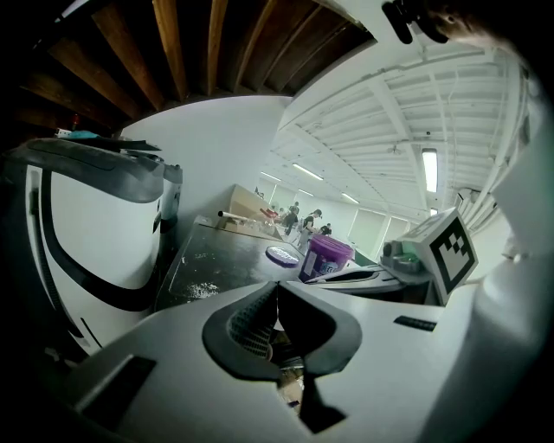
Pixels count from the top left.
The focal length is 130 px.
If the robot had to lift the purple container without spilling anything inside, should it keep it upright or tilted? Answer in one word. Upright
Give an estimate of the distance between the tub seen at (326, 258) and the spot at (339, 147). I need it in metres. Around 2.78 metres.
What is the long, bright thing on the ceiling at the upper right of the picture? a ceiling light
Is the gap between the camera and the tub seen at (326, 258) smaller than 0.2 metres? no
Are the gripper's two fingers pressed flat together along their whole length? No, there is an open gap between them.
